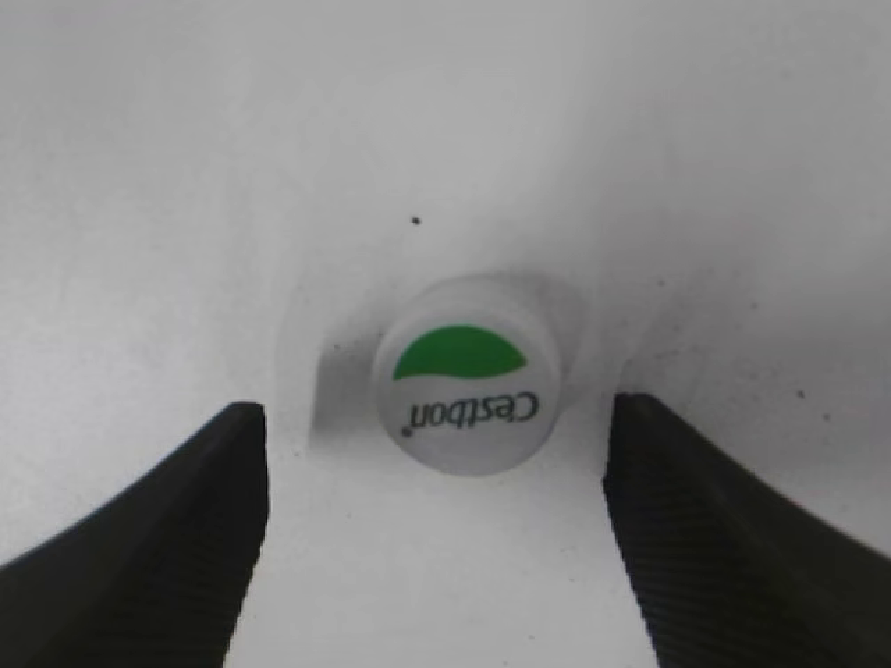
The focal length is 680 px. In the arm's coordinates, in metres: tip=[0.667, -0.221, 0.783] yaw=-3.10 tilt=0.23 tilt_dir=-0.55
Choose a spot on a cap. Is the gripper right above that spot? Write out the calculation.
Cap: at (469, 373)
Spot straight below the gripper: (442, 451)
Gap right in the image ≈ 0.006 m
Gap up in the image ≈ 0.018 m
Image right, in the arm's axes = (cos(yaw), sin(yaw)) = (cos(-3.10), sin(-3.10)) = (-0.999, -0.042)
Image up, in the arm's axes = (-sin(yaw), cos(yaw)) = (0.042, -0.999)
Move = gap right * image right + gap up * image up = 0.006 * (-0.999, -0.042) + 0.018 * (0.042, -0.999) = (-0.005, -0.018) m
New position = tip + move = (0.667, -0.221) + (-0.005, -0.018) = (0.662, -0.239) m
Distance to move = sqrt((-0.005)^2 + (-0.018)^2) = 0.019 m
Lined up (within 0.02 m)? 0.019 < 0.02, so yes
